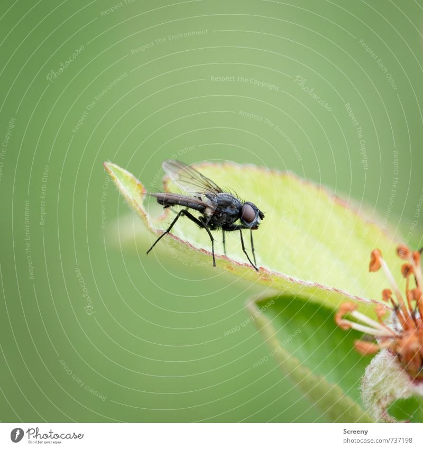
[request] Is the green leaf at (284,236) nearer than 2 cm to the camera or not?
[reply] no
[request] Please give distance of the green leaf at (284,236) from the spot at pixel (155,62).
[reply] I'd say 22 mm.
